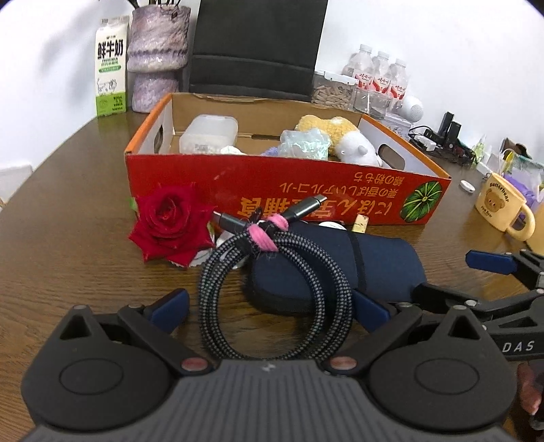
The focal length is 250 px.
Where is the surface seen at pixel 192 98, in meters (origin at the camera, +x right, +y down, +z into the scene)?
(-0.117, -0.195, 0.335)

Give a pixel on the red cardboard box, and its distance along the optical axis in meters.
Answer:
[272, 190], 0.200 meters

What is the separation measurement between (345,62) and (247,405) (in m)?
0.730

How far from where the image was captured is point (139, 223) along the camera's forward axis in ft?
0.501

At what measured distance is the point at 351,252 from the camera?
0.564 ft

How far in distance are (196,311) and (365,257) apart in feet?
0.400

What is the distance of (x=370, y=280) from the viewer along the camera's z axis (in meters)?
0.159

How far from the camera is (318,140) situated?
0.904ft

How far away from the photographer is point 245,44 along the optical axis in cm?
41.1

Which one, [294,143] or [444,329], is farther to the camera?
[294,143]

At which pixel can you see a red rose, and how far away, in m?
(169, 223), 0.149 m

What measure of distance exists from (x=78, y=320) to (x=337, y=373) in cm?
9.1

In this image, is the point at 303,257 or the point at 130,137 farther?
the point at 130,137

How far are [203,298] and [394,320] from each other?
3.97 inches

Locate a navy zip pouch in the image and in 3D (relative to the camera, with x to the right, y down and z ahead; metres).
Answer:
[389,265], at (0.089, 0.028, 0.174)

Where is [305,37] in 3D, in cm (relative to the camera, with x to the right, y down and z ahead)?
(7.3, -39.0, 41.0)

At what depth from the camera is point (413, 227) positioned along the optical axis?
27.6 centimetres

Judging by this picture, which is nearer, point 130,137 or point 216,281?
point 216,281

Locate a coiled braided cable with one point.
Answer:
[275, 292]

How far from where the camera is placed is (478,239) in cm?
29.0

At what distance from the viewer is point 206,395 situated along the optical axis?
1.83 inches
